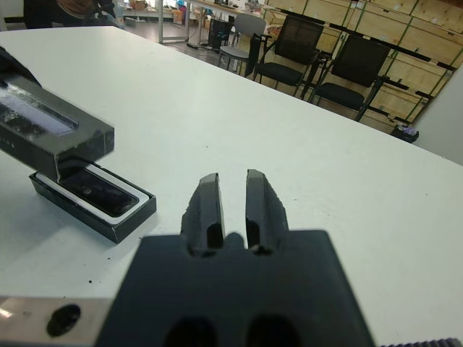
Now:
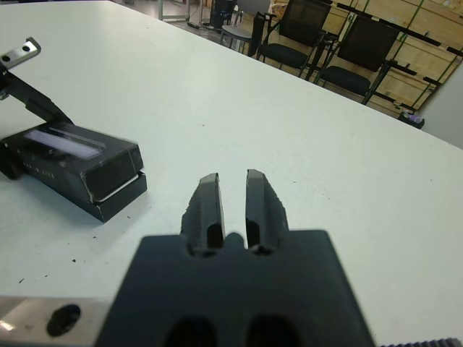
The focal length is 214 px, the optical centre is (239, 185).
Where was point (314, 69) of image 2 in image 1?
[309, 86]
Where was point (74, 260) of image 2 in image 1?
[90, 281]
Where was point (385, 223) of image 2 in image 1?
[384, 238]
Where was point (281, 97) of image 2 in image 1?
[279, 117]
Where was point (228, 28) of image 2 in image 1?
[226, 49]
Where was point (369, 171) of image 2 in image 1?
[366, 187]
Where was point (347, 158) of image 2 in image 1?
[344, 175]
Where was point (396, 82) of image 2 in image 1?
[389, 96]
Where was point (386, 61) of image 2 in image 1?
[379, 77]
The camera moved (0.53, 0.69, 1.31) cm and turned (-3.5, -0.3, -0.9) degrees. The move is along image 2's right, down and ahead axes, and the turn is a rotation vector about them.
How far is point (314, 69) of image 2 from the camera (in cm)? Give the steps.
In image 1: (309, 86)
Lens distortion: small
Corrected for the turn = (309, 86) rotated by (3.5, 0.3, 0.9) degrees = (314, 71)
Parallax in y = 71 - 69 = 2 px, too small to triangulate
Estimated depth ≈ 223.4 cm
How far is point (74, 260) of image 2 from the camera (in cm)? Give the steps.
In image 1: (90, 281)
Lens distortion: small
Corrected for the turn = (90, 281) rotated by (3.5, 0.3, 0.9) degrees = (94, 263)
Parallax in x = 94 - 74 = 20 px
Pixels from centre = 94 - 239 = -145 px
Depth = (focal length × move right - pixels from centre × move ahead) / parallax = (214 × 0.53 - (-145) × 1.31) / 20 = (113.42 - (-189.95)) / 20 = 303.37 / 20 = 15.2 cm
